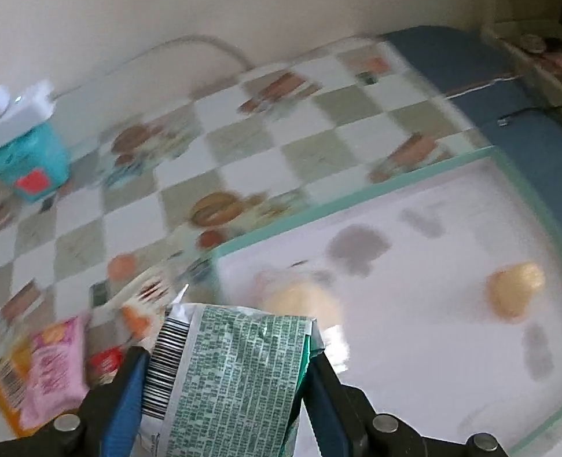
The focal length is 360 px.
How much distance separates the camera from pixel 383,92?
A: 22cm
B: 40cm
B
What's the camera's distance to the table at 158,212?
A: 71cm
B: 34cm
B
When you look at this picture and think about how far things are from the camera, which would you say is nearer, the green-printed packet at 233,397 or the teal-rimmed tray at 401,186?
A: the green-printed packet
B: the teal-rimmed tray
A
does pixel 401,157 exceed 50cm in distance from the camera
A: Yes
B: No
B
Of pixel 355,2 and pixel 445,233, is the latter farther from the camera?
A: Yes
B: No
B
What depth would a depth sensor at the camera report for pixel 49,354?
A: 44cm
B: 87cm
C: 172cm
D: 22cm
D
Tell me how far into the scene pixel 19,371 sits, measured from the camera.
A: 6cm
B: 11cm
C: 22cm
C
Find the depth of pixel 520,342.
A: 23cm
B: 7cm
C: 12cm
A
